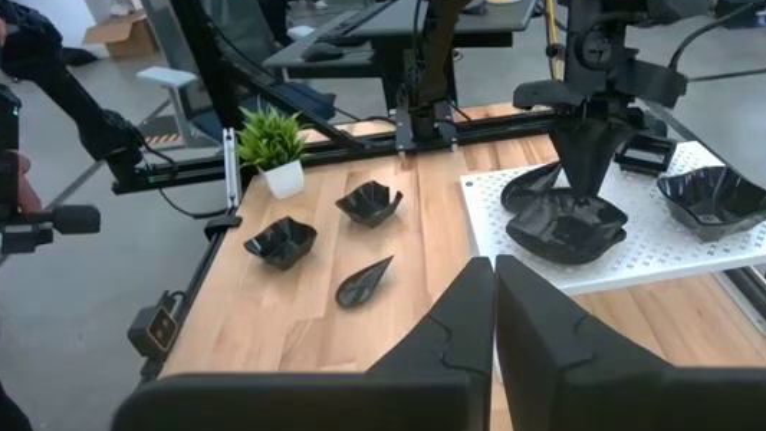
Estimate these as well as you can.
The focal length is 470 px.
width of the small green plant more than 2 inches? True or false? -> true
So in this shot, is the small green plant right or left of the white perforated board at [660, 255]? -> left
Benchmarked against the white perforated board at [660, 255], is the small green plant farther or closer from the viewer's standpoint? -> farther
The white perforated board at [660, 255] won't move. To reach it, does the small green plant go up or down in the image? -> down
